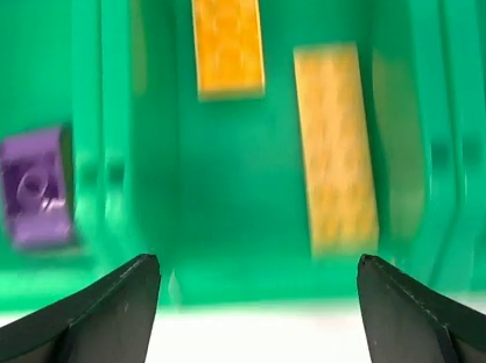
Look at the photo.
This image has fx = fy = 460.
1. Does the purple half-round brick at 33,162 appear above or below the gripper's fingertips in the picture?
In the picture, the purple half-round brick at 33,162 is above the gripper's fingertips.
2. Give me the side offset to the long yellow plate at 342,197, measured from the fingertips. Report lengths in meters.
My estimate is 0.040 m to the right.
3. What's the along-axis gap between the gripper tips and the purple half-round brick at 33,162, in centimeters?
Approximately 7.4 cm.
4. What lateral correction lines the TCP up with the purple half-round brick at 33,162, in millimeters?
It comes to 107 mm to the left.
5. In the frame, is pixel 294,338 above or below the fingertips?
In the frame, pixel 294,338 is below the fingertips.
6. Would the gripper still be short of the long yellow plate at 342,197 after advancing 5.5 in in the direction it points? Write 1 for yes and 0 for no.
0
